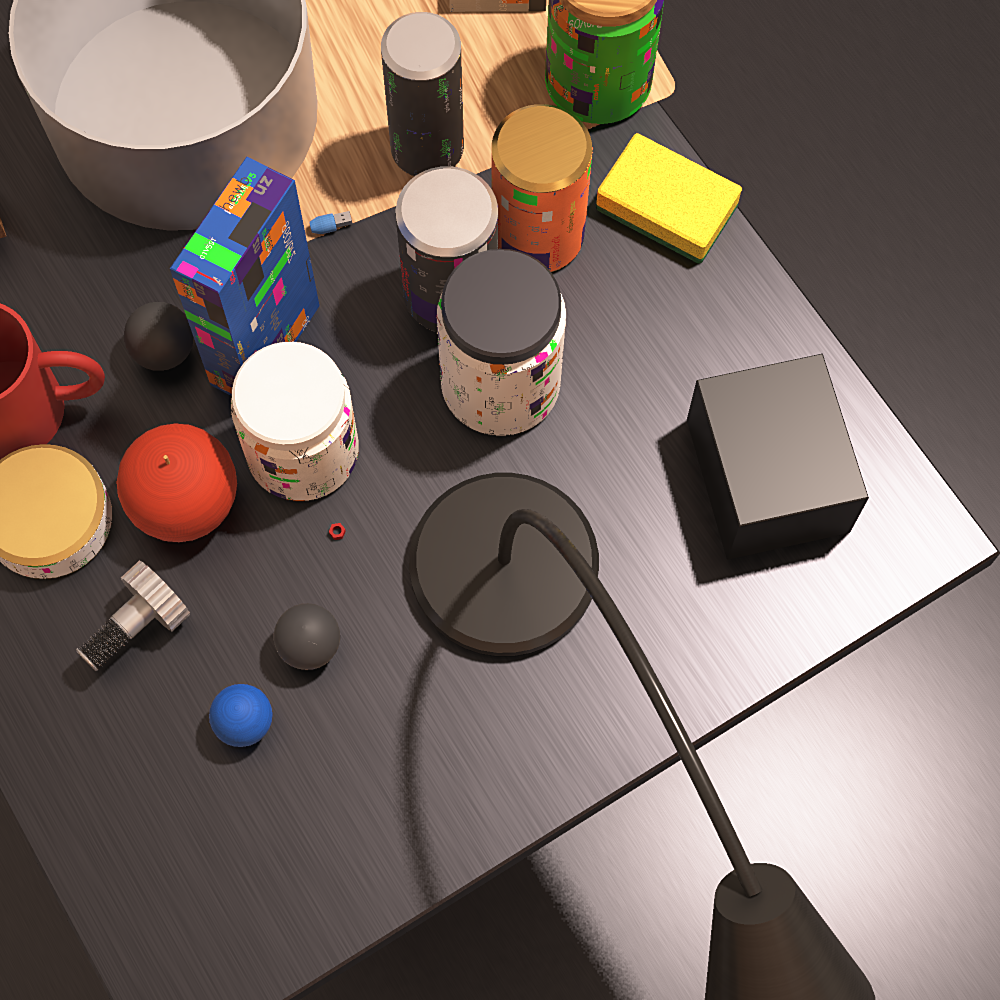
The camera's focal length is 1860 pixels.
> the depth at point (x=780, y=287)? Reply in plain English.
Point (x=780, y=287) appears at a camera distance of 1.31 metres.
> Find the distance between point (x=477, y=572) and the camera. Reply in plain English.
Along the camera's viewing axis, point (x=477, y=572) is 1.22 metres out.
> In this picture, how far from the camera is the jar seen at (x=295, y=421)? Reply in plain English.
Measured from the camera, the jar seen at (x=295, y=421) is 1.16 metres away.
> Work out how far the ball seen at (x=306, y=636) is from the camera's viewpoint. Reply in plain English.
The ball seen at (x=306, y=636) lies at roughly 1.17 metres from the camera.
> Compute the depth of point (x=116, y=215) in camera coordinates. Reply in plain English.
The scene depth at point (x=116, y=215) is 1.32 metres.
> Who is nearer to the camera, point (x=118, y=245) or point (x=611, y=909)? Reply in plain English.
In this photo, of point (x=118, y=245) and point (x=611, y=909), the one closer to the camera is point (x=118, y=245).
